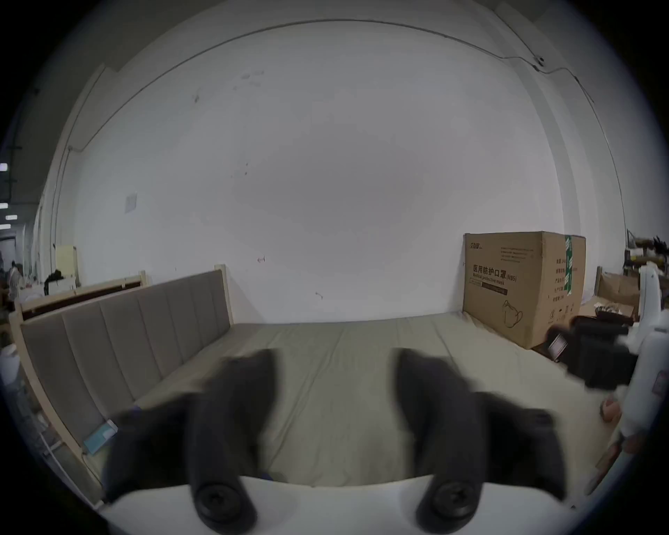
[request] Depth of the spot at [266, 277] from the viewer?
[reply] Roughly 111.6 cm.
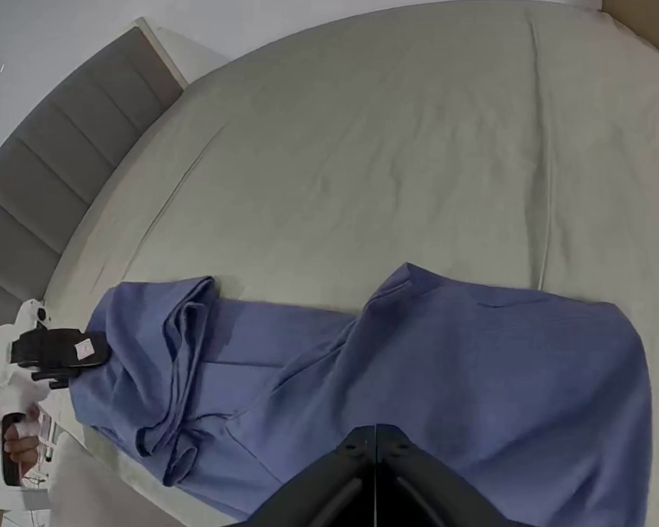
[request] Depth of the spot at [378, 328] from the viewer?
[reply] Roughly 18.2 cm.
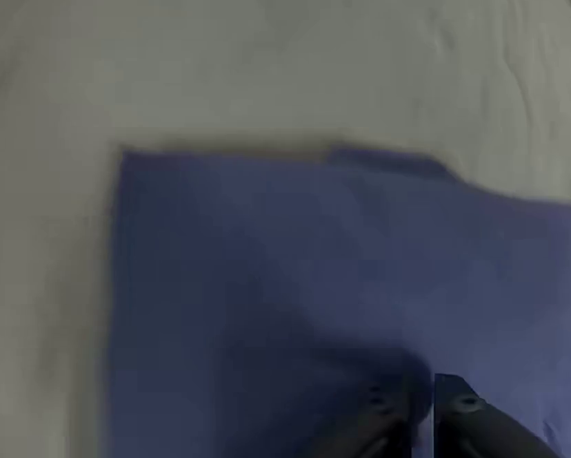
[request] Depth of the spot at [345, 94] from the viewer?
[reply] Roughly 16.4 cm.
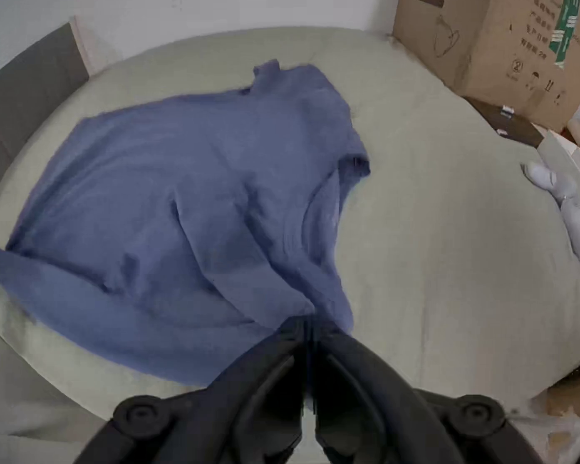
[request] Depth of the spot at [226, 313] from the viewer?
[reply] Roughly 18.6 cm.
